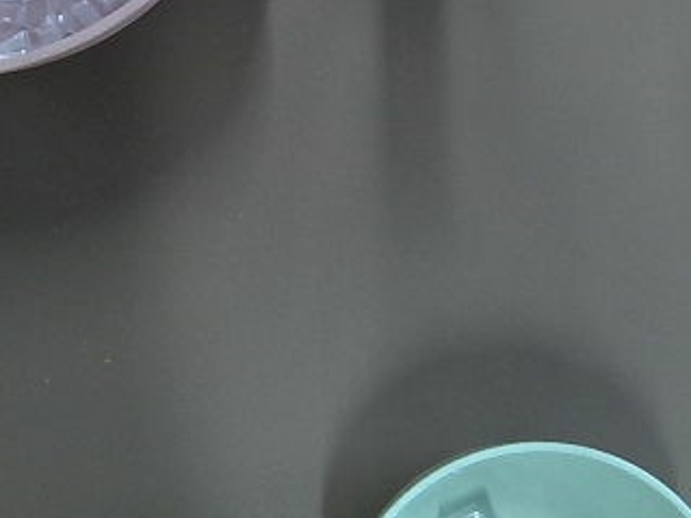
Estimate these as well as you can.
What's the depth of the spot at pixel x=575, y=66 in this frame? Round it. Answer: Around 40 centimetres
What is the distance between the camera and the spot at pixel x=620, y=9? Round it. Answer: Around 40 centimetres
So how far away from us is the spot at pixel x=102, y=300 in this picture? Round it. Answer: Around 38 centimetres
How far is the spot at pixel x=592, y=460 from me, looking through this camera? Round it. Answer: Around 36 centimetres
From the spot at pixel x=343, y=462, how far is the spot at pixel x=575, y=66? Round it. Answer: Around 18 centimetres
